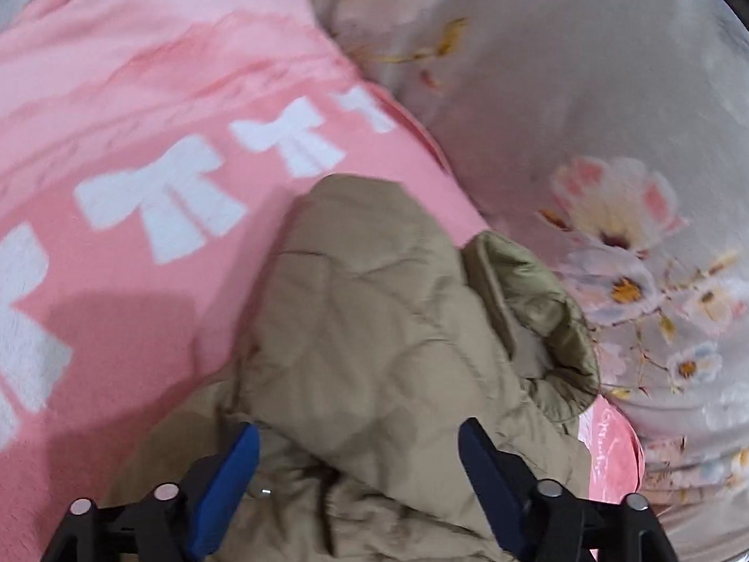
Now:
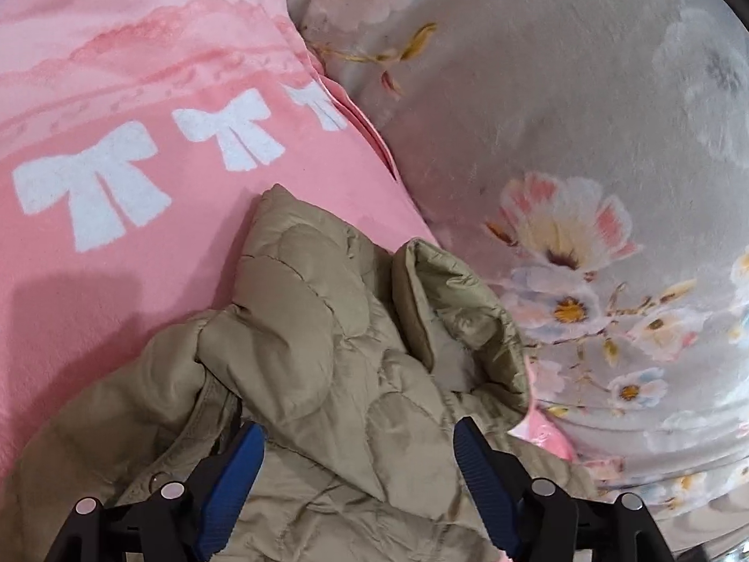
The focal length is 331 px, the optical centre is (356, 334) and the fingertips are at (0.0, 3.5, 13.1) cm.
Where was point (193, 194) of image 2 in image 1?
[266, 201]
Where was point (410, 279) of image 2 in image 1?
[485, 270]
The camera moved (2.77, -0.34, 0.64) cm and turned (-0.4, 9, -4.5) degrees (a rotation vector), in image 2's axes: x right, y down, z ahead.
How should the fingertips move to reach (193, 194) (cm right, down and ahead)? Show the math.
In image 1: (266, 201)
Lens distortion: too large to triangulate
Estimated depth ≈ 21.1 cm
Right of the camera ≈ -12.3 cm
Down from the camera ≈ -10.6 cm
Offset = (right, down, depth) - fingertips = (-12.3, -10.6, 21.1) - (0.0, 3.5, 13.1) = (-12.3, -14.1, 8.0) cm
Would the fingertips close on that exact spot? no
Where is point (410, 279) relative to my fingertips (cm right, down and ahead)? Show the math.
In image 1: (485, 270)
Lens distortion: too large to triangulate
Estimated depth ≈ 28.6 cm
Right of the camera = (x - centre x) * depth / focal length = (410 - 356) * 28.6 / 331 = 4.7 cm
Down from the camera = (y - centre y) * depth / focal length = (279 - 334) * 28.6 / 331 = -4.8 cm
Offset = (right, down, depth) - fingertips = (4.7, -4.8, 28.6) - (0.0, 3.5, 13.1) = (4.7, -8.3, 15.5) cm
Would the fingertips close on that exact spot? no
